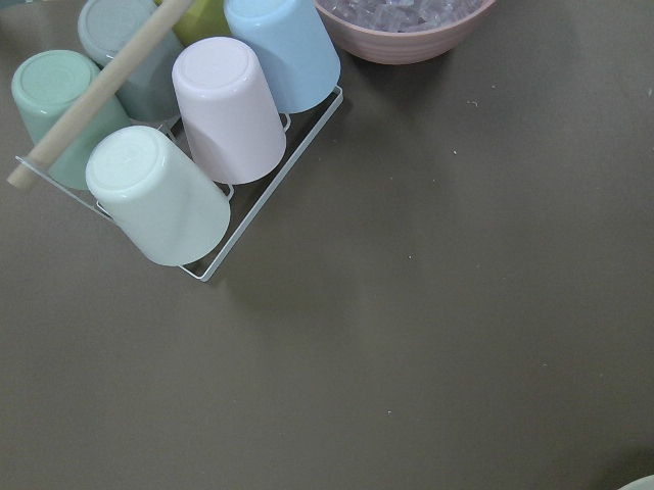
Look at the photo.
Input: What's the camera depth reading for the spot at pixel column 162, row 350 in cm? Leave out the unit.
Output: 42.3
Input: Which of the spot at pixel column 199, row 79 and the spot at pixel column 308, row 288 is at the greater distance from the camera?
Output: spot at pixel column 308, row 288
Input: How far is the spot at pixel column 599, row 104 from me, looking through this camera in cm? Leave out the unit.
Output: 45.0
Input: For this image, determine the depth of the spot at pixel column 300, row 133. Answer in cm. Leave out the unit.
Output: 46.4
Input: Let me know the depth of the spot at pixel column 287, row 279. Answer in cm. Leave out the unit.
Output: 43.0
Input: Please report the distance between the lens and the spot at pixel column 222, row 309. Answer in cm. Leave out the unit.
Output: 42.8
